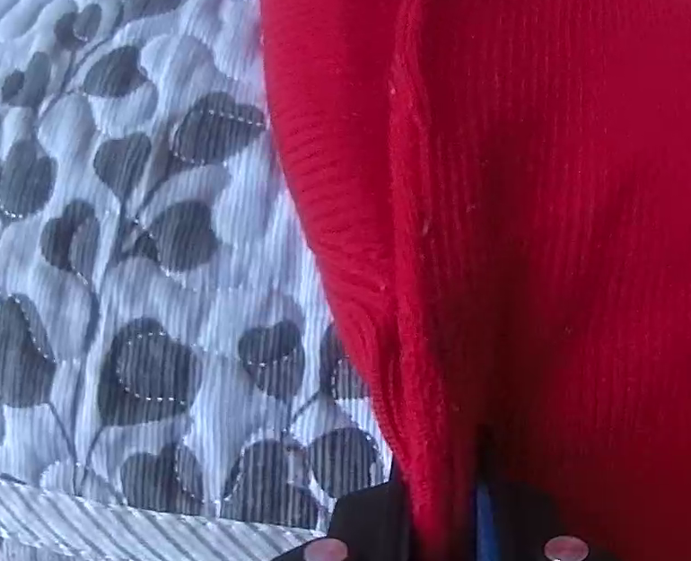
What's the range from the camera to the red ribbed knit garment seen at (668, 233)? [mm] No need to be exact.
129
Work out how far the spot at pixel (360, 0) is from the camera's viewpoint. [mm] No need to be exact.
136
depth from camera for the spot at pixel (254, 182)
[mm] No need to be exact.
149
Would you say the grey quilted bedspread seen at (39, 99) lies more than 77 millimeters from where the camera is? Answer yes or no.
yes
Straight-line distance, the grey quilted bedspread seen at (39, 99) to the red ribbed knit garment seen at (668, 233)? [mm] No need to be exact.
190
